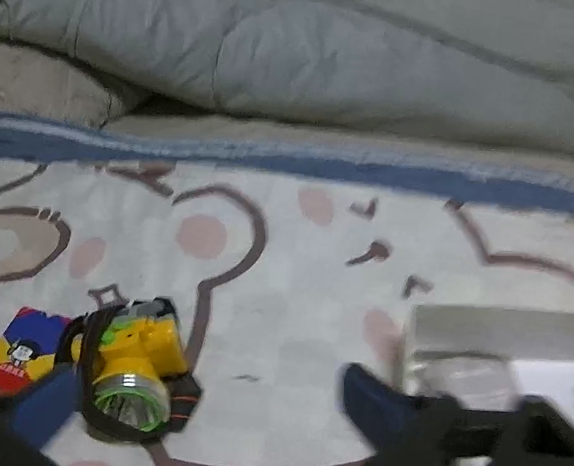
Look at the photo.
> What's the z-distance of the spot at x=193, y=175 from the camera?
42.7 centimetres, roughly.
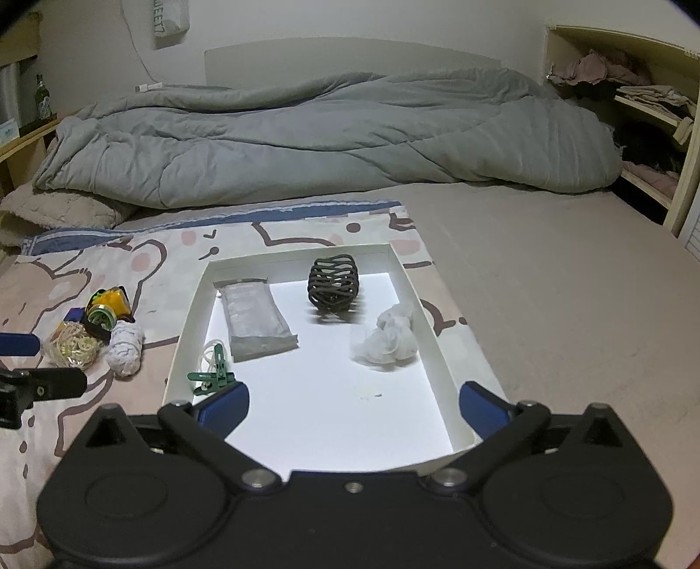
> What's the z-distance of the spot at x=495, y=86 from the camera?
87.6 centimetres, roughly.
